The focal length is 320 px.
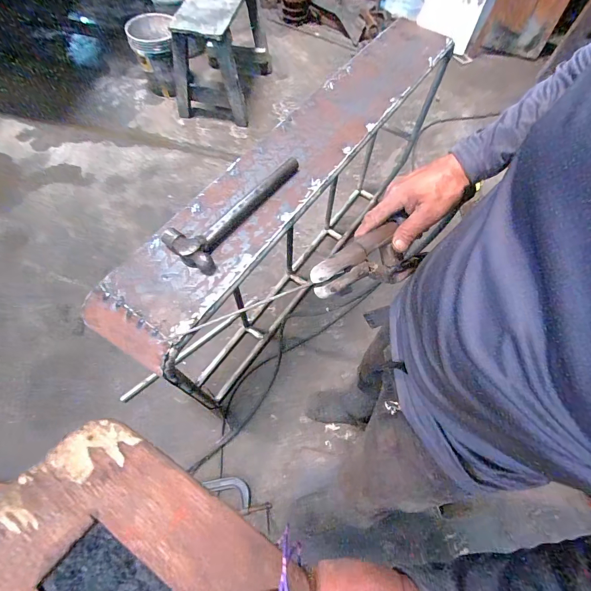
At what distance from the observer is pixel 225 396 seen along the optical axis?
1.249m

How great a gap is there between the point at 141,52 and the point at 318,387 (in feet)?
6.838

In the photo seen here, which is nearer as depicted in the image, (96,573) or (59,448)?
(96,573)

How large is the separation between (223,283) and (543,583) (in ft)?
1.724

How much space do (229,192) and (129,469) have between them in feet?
1.854

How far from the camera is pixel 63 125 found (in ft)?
6.331

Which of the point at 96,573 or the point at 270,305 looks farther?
the point at 270,305

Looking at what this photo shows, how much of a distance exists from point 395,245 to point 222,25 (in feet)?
5.995

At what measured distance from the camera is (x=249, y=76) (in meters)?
2.035

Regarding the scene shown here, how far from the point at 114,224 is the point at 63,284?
38.4cm

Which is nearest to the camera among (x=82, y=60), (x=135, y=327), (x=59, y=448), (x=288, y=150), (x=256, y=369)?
(x=59, y=448)

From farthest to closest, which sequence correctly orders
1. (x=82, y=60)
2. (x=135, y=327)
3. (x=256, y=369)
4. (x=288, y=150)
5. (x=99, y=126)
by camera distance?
(x=82, y=60)
(x=99, y=126)
(x=256, y=369)
(x=288, y=150)
(x=135, y=327)

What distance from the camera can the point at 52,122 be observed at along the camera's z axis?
74.14 inches

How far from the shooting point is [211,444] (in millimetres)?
1164

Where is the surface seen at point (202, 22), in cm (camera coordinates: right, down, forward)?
(-44.9, -131.5, 153.9)

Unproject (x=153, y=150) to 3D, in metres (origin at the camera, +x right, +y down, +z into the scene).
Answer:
(-0.827, -0.843, 1.864)

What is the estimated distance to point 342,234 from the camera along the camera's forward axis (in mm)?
1635

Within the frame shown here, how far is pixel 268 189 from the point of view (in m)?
0.661

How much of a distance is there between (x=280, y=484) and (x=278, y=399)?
29.4cm

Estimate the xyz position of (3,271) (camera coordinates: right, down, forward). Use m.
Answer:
(-1.309, -0.109, 1.429)

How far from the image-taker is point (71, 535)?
20.5 cm

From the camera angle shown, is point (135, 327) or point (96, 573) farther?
point (135, 327)

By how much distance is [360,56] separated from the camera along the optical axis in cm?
91.7
